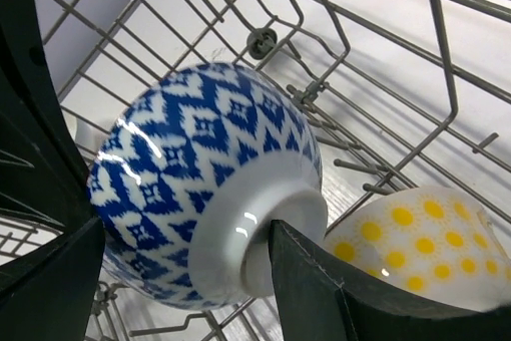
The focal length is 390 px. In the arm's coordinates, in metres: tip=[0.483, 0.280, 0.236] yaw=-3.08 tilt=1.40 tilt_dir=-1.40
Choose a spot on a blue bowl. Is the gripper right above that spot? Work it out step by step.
Blue bowl: at (190, 139)
Spot straight below the gripper: (184, 226)
Gap right in the picture ~ 0.018 m
Gap up in the picture ~ 0.020 m
Picture right, in the arm's axes = (cos(yaw), sin(yaw)) = (cos(-3.08), sin(-3.08)) = (-0.998, -0.062)
Picture up, in the arm's axes = (-sin(yaw), cos(yaw)) = (0.062, -0.998)
Move = gap right * picture right + gap up * picture up = 0.018 * (-0.998, -0.062) + 0.020 * (0.062, -0.998) = (-0.017, -0.021) m
Goal = tip + move = (0.483, 0.280) + (-0.017, -0.021) = (0.466, 0.259) m
Distance to move = sqrt((-0.017)**2 + (-0.021)**2) = 0.027 m
Lined up (within 0.02 m)? 0.027 >= 0.02, so no
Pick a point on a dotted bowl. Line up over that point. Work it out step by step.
Dotted bowl: at (421, 240)
Spot straight below the gripper: (184, 226)
Gap right in the picture ~ 0.070 m
Gap up in the picture ~ 0.006 m, after correcting for the viewing angle (in raw pixels, the point is below the landing spot)
Picture right, in the arm's axes = (cos(yaw), sin(yaw)) = (cos(-3.08), sin(-3.08)) = (-0.998, -0.062)
Picture up, in the arm's axes = (-sin(yaw), cos(yaw)) = (0.062, -0.998)
Move = gap right * picture right + gap up * picture up = 0.070 * (-0.998, -0.062) + 0.006 * (0.062, -0.998) = (-0.069, -0.010) m
Goal = tip + move = (0.483, 0.280) + (-0.069, -0.010) = (0.414, 0.270) m
Distance to move = sqrt((-0.069)**2 + (-0.010)**2) = 0.070 m
Lined up already (within 0.02 m)? 0.070 >= 0.02, so no
